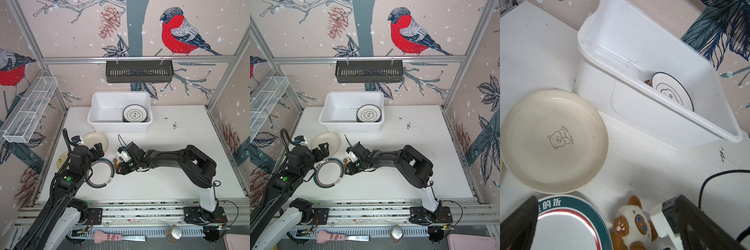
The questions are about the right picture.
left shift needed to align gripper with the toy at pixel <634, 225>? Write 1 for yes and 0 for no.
0

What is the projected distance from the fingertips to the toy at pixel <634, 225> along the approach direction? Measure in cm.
8.0 cm ahead.

